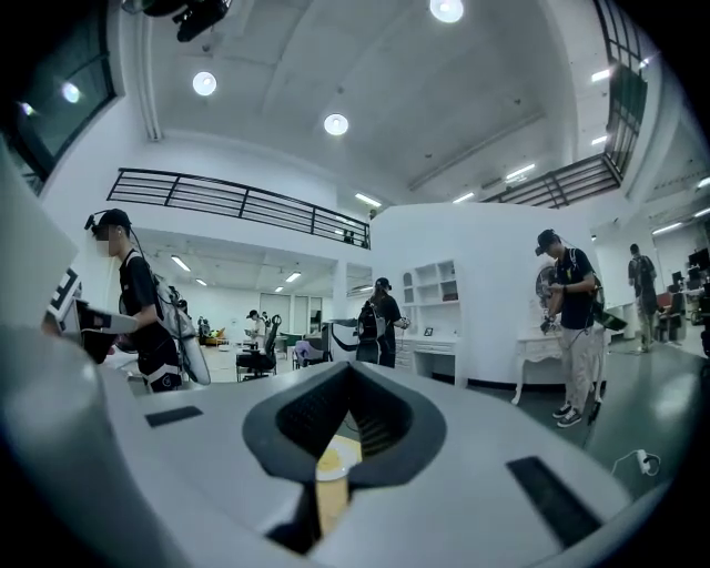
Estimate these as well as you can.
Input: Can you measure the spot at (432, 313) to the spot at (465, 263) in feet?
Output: Approx. 3.2 ft.
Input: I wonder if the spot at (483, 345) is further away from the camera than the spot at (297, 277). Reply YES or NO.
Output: NO.
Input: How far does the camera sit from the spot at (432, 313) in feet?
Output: Approx. 8.6 ft.
